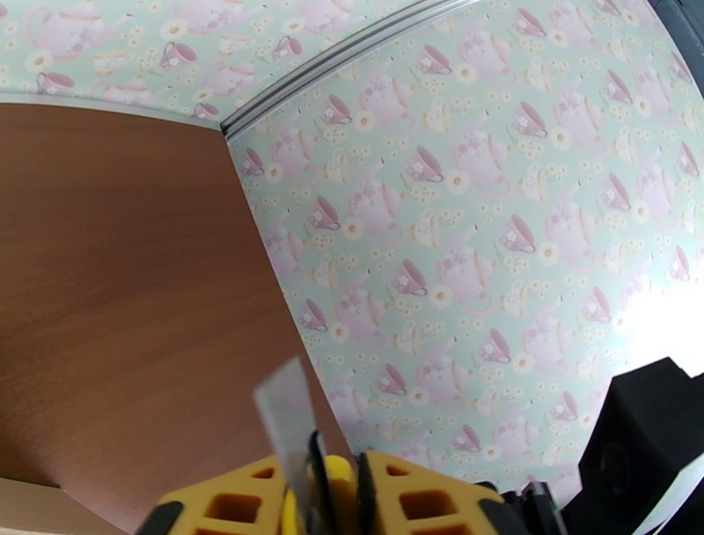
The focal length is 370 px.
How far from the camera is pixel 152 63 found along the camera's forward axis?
41.2cm

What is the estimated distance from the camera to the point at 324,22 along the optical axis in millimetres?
491

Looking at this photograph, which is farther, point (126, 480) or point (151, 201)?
point (151, 201)

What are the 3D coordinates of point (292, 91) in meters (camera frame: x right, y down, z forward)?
(-0.076, -0.349, 0.632)

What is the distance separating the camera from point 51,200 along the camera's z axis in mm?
304

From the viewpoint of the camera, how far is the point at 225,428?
41.8cm

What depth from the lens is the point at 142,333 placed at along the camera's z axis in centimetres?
36.9

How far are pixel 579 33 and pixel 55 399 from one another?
2.927 feet

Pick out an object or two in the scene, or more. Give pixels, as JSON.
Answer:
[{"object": "grey blade", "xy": [283, 408]}, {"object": "box", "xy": [27, 511]}]

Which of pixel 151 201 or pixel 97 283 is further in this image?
pixel 151 201

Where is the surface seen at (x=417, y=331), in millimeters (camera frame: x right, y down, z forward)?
(146, 93, 630)

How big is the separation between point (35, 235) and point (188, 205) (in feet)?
0.83

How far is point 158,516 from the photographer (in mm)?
54

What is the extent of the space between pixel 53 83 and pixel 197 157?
0.937 feet

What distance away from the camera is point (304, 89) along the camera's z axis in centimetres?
63.3

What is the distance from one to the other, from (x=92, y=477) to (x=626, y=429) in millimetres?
380

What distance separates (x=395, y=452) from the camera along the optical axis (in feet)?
2.21

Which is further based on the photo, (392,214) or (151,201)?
(392,214)
